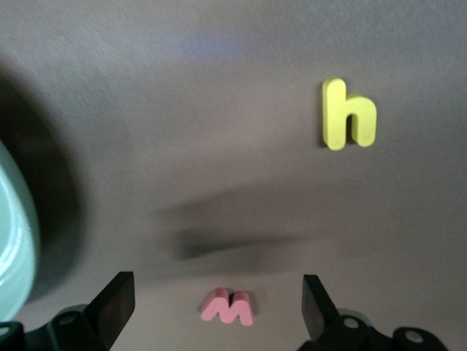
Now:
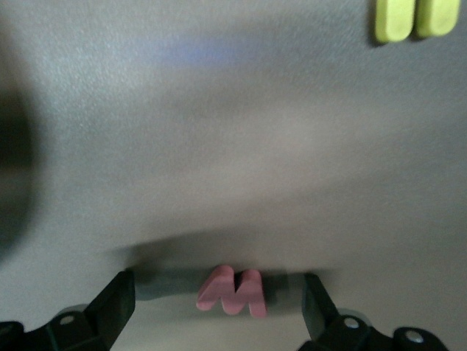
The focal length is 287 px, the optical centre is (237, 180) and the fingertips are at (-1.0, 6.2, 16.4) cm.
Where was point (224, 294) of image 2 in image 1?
[221, 309]
